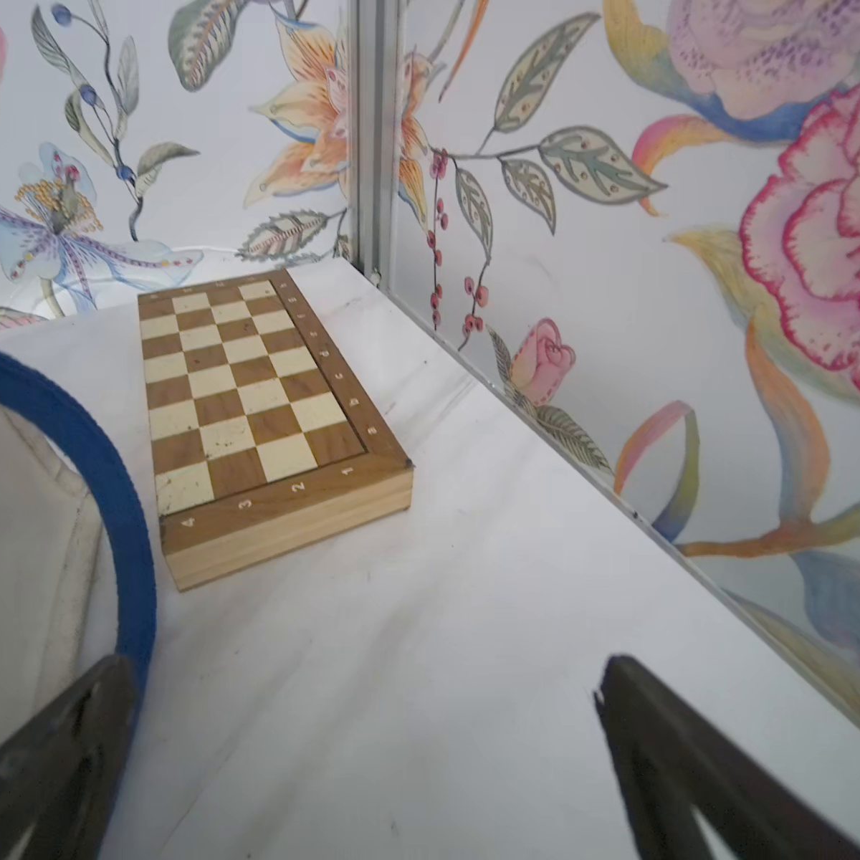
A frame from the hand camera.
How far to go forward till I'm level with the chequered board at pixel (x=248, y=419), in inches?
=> 6.7 inches
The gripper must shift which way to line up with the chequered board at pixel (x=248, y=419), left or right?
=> left
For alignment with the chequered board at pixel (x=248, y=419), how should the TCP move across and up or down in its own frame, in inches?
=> 2.6 inches left, 1.3 inches down
